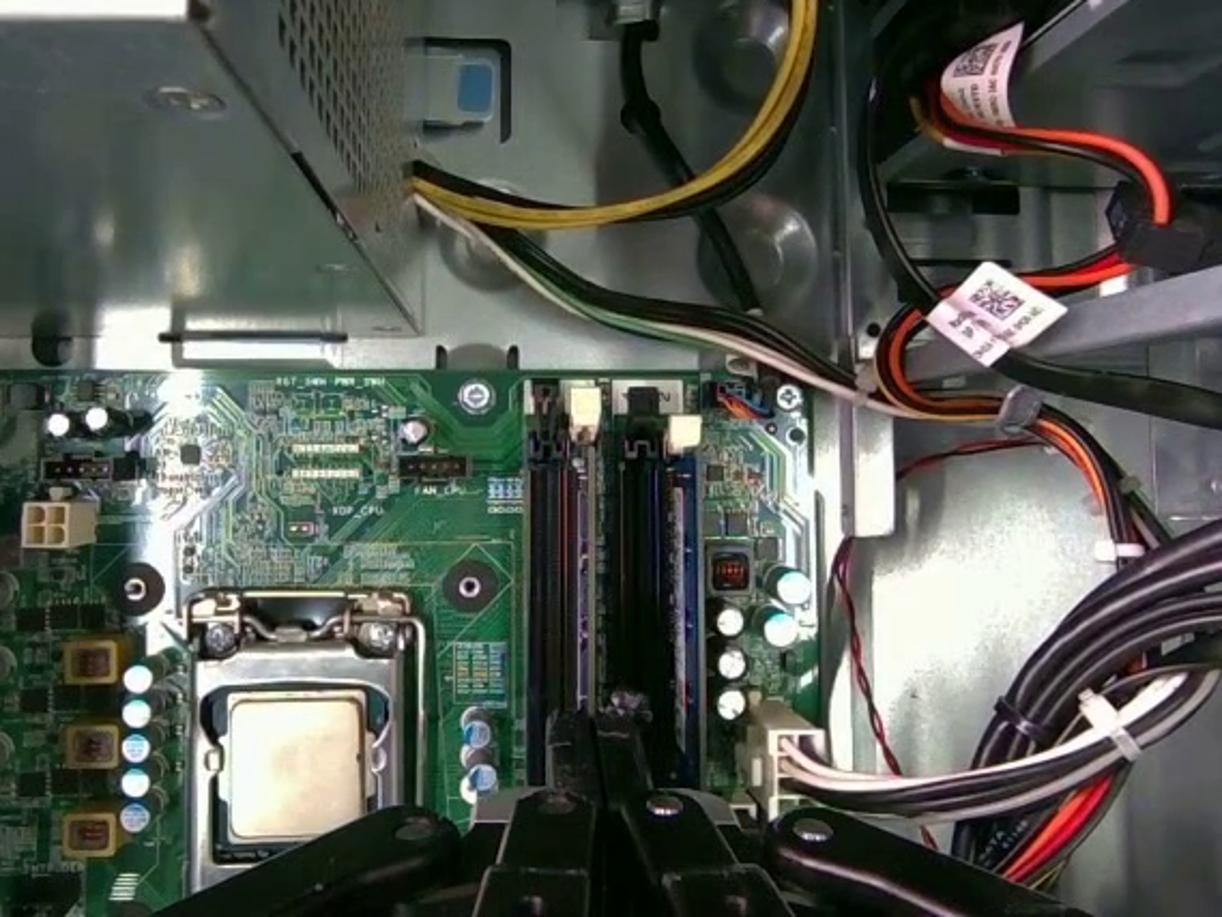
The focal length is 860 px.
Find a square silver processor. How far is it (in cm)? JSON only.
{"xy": [293, 782], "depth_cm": 18.4}
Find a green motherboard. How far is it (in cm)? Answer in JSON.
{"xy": [54, 518], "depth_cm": 18.2}
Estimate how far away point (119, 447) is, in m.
0.192
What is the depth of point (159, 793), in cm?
18.5
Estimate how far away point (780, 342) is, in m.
0.192
